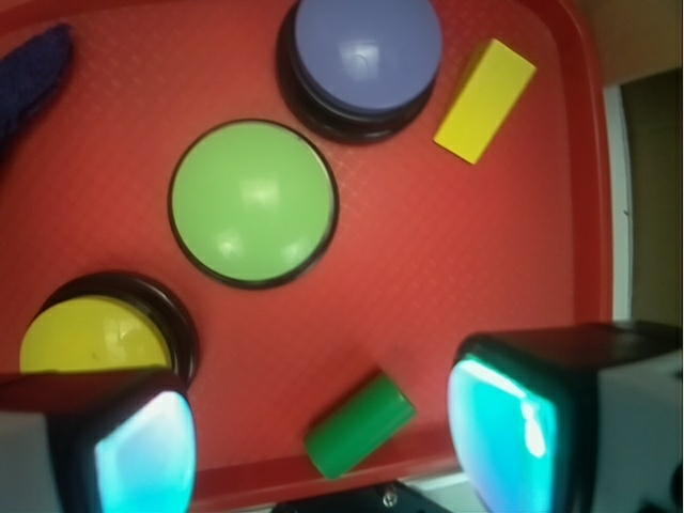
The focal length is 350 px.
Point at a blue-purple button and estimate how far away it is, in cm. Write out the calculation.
Location: (369, 53)
Opposite edges: (299, 57), (439, 57)
Span in the image = 439 - 299 = 140 px
Actual span ≈ 6.6 cm
Depth = focal length * actual span / span in the image = 350 * 6.6 / 140 = 16.5 cm
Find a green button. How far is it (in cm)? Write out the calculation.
Location: (254, 197)
Opposite edges: (171, 204), (336, 204)
Span in the image = 336 - 171 = 165 px
Actual span ≈ 7.3 cm
Depth = focal length * actual span / span in the image = 350 * 7.3 / 165 = 15.5 cm
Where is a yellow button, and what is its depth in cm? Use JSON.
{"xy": [83, 333], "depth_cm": 15.2}
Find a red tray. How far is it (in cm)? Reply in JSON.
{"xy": [450, 248], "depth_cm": 20.8}
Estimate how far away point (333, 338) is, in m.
0.203
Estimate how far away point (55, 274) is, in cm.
17.8
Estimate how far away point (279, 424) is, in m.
0.205
